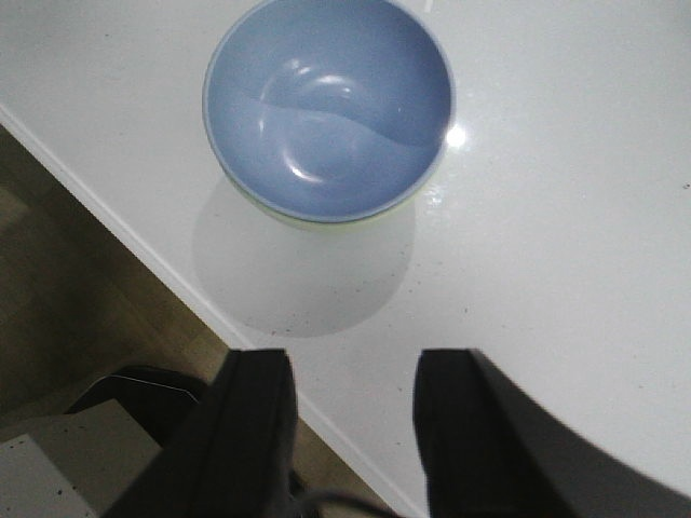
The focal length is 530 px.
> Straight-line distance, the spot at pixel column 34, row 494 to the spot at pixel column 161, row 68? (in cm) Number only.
49.4
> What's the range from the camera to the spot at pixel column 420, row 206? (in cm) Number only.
34.4
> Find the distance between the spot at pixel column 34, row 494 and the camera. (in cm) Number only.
58.6
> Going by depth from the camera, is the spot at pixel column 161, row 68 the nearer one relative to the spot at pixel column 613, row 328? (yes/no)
No
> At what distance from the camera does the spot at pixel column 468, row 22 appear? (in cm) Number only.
39.5
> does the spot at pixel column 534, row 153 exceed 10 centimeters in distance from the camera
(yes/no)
Yes
